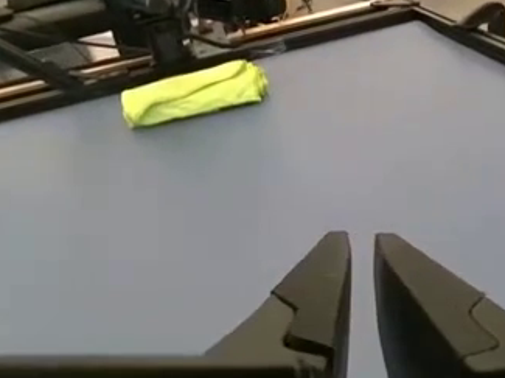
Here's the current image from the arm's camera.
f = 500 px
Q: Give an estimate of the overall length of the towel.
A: Looks like 0.179 meters.
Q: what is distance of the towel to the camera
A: 0.622 meters or so.
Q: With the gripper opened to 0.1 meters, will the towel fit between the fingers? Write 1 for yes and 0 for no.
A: 1
